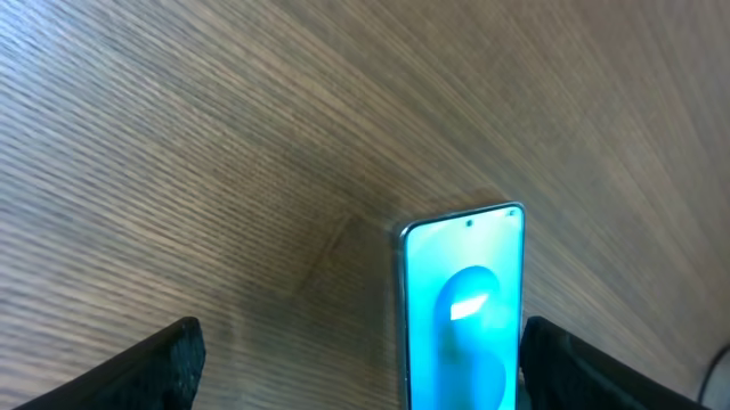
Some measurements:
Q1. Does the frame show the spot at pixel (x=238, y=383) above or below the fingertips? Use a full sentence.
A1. The spot at pixel (x=238, y=383) appears below the fingertips in the frame.

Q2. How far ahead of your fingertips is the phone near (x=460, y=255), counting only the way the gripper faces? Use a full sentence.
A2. The gripper's remaining advance to be level with the phone near (x=460, y=255) is 67 mm.

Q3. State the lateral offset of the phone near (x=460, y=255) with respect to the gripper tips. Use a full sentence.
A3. Laterally, the phone near (x=460, y=255) lies away from the gripper tips by 43 mm right.

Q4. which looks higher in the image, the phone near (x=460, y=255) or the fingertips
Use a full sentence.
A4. The phone near (x=460, y=255) is higher in the image.

